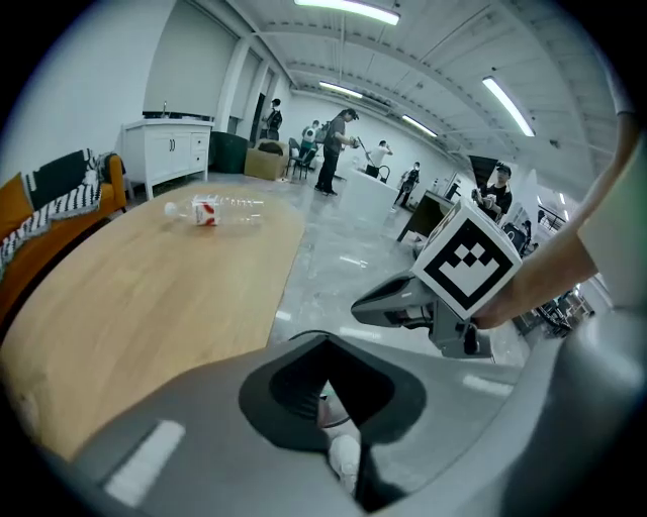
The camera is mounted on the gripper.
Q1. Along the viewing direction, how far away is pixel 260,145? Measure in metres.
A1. About 2.127m.

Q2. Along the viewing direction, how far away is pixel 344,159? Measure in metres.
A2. About 4.502m.

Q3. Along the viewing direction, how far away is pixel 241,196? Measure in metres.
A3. About 0.464m.

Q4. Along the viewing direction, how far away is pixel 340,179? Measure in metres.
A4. About 4.849m.

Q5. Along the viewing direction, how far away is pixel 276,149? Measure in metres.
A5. About 2.175m.

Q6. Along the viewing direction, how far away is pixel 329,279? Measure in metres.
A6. About 0.960m.

